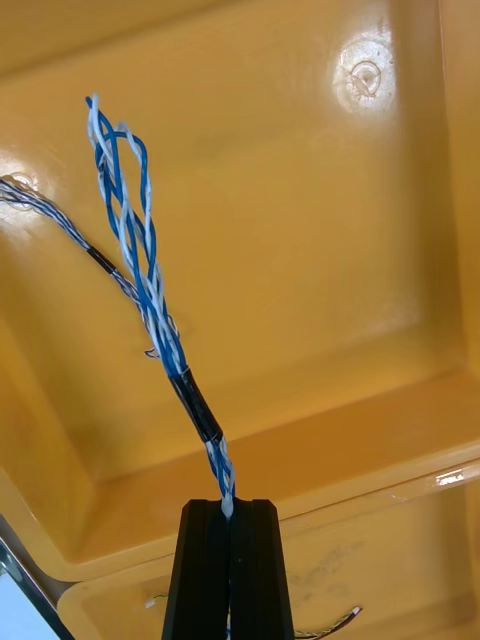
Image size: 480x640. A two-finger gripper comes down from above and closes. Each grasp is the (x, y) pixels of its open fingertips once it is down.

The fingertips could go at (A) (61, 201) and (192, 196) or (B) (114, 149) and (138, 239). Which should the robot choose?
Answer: A

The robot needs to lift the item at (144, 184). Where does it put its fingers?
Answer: [[86, 210], [171, 202]]

